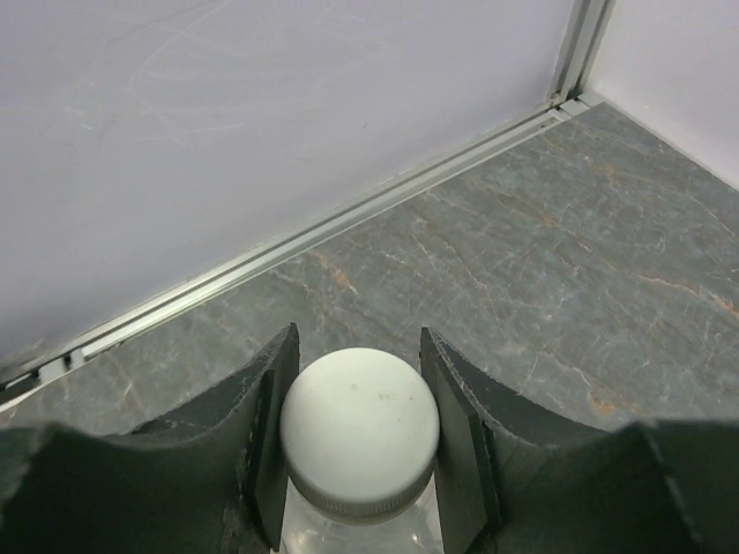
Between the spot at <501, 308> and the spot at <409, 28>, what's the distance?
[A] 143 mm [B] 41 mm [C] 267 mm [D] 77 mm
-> C
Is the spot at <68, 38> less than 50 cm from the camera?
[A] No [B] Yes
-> B
